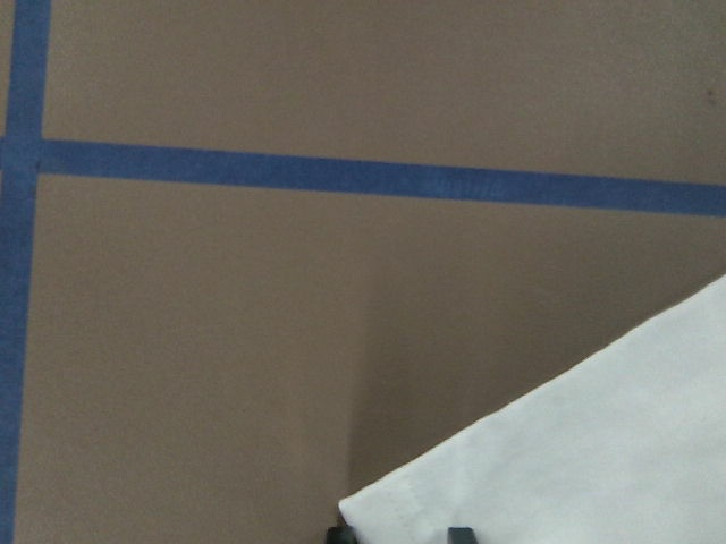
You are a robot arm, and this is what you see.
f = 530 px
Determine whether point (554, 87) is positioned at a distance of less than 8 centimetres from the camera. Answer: no
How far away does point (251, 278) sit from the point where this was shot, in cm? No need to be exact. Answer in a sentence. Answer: Relative to the camera, point (251, 278) sits at a depth of 15 centimetres.
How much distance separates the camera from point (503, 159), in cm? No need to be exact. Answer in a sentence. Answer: Point (503, 159) is at a depth of 16 centimetres.
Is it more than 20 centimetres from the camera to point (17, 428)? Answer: no
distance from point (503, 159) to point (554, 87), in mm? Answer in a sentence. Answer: The distance of point (503, 159) from point (554, 87) is about 28 millimetres.
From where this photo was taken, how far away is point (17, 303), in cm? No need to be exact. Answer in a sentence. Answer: Along the camera's viewing axis, point (17, 303) is 15 centimetres out.
